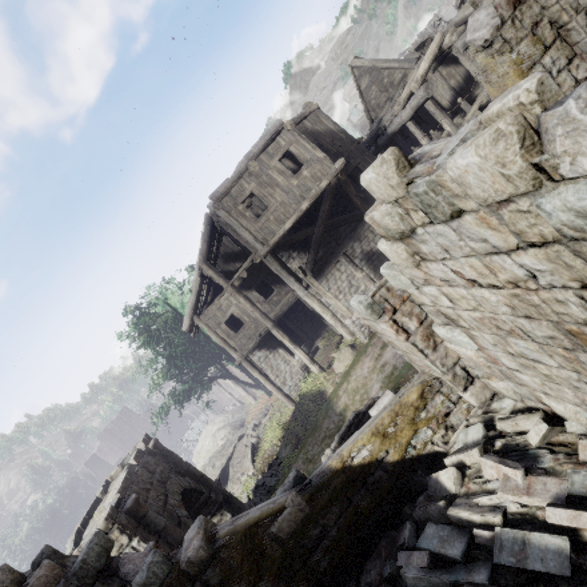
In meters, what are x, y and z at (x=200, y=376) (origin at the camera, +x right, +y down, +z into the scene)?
(-6.98, 6.37, 32.56)

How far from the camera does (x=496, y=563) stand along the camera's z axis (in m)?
4.32

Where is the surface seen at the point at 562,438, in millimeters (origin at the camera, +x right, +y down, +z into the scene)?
(3441, 1850, 5218)

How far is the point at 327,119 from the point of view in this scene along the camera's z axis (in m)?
20.5

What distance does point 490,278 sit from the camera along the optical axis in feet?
11.9

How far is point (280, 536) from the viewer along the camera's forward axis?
6502 mm

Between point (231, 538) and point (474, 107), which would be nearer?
point (231, 538)

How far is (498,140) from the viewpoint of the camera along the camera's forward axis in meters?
2.19

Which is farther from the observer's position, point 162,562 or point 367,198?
point 367,198

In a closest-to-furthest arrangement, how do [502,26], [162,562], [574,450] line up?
1. [574,450]
2. [162,562]
3. [502,26]

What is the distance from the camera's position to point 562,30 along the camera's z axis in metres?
6.97

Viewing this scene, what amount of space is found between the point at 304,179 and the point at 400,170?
1533cm

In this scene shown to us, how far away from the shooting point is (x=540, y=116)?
7.43 ft

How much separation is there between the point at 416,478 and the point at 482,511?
6.05ft

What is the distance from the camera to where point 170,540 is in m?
11.4

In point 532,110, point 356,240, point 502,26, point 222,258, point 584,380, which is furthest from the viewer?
point 222,258

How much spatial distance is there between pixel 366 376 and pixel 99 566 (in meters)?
11.0

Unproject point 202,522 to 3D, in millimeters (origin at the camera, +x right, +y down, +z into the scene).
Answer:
(-1474, 3723, 6858)

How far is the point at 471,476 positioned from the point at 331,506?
7.43ft

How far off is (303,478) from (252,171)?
13.7 metres

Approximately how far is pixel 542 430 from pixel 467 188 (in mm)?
3969

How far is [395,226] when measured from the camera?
12.8ft

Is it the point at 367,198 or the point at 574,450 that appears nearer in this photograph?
the point at 574,450
